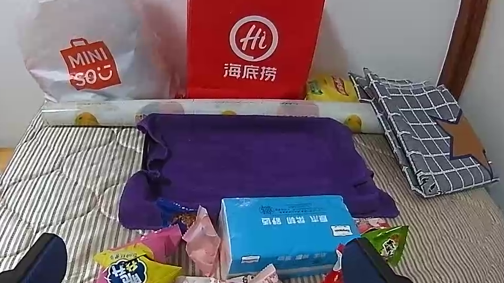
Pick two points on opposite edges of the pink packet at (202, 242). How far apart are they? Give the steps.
Physical span ≈ 3.8 cm
Opposite edges: (186, 250), (217, 235)
Span in the image = sqrt((217 - 186)^2 + (250 - 235)^2) = 34 px
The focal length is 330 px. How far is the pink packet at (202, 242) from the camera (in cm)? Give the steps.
Distance from the camera = focal length * physical span / span in the image = 330 * 3.8 / 34 = 36.9 cm
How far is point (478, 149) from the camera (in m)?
0.530
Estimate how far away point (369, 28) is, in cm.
66.0
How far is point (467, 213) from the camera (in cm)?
44.1
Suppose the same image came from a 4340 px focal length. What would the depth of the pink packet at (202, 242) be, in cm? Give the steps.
Distance from the camera = focal length * physical span / span in the image = 4340 * 3.8 / 34 = 485.1 cm
